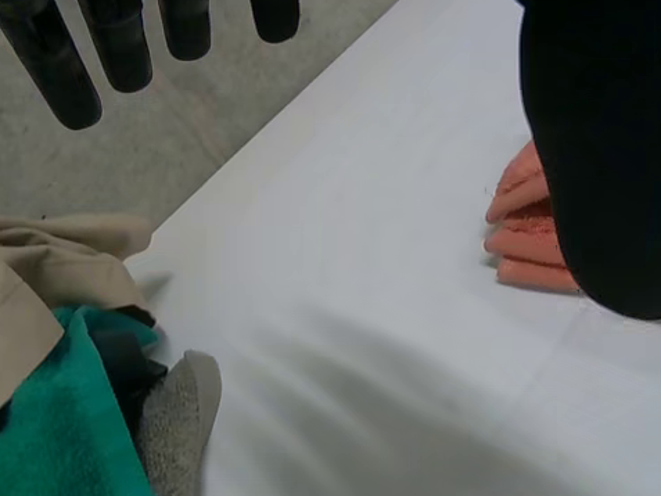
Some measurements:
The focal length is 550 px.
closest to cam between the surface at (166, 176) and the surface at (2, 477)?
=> the surface at (2, 477)
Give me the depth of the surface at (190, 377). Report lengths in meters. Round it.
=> about 0.32 m
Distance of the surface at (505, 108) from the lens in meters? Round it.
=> about 0.38 m
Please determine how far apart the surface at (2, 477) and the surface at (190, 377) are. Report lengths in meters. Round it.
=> about 0.11 m
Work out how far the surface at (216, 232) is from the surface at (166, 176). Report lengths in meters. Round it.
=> about 0.18 m
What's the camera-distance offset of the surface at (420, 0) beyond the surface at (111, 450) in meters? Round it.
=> about 0.51 m
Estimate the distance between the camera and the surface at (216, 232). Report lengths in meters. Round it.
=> about 0.53 m
